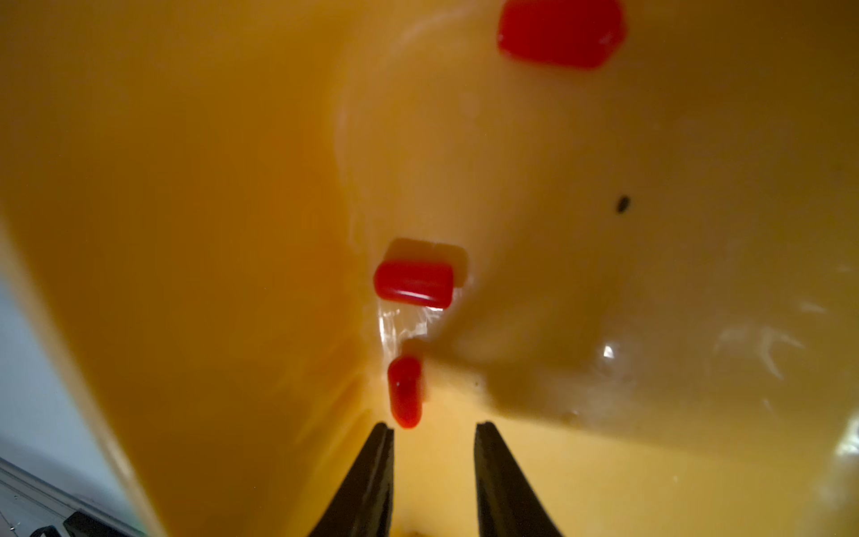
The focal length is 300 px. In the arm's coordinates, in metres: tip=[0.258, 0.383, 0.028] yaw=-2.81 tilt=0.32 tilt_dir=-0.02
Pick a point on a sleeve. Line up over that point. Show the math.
Sleeve: pixel (406, 390)
Going straight down, the gripper lands at: (443, 400)
Gap right in the image ~ -0.011 m
Gap up in the image ~ 0.008 m
Image right, in the arm's axes = (cos(yaw), sin(yaw)) = (cos(-2.81), sin(-2.81)) = (-0.946, -0.326)
Image up, in the arm's axes = (-sin(yaw), cos(yaw)) = (0.326, -0.946)
Move = gap right * image right + gap up * image up = -0.011 * (-0.946, -0.326) + 0.008 * (0.326, -0.946) = (0.013, -0.004) m
Target = tip + move = (0.258, 0.383) + (0.013, -0.004) = (0.271, 0.379) m
Length of the move = sqrt(0.013**2 + (-0.004)**2) = 0.014 m
Lined up to begin with (within 0.02 m)? 0.014 < 0.02, so yes
